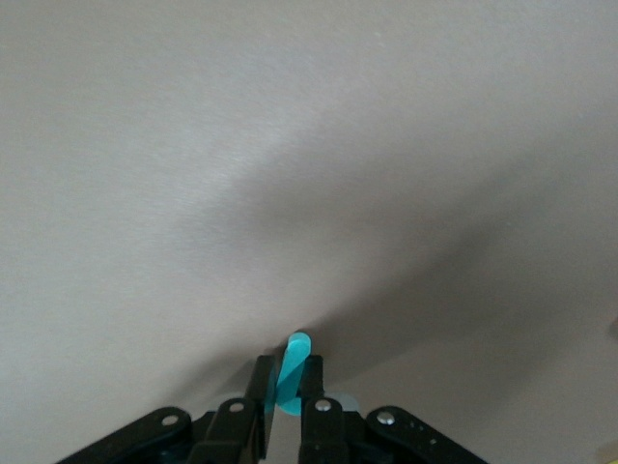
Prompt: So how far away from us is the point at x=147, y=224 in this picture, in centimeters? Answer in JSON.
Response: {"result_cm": 15.6}

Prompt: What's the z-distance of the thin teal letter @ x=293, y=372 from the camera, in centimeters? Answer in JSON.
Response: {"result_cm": 15.2}

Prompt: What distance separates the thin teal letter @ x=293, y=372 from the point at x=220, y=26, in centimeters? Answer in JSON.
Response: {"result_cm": 14.1}

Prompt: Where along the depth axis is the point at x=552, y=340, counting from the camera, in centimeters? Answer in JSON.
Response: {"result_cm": 16.3}

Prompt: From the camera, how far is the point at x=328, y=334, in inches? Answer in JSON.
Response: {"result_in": 6.4}

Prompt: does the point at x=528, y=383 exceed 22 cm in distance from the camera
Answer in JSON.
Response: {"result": false}

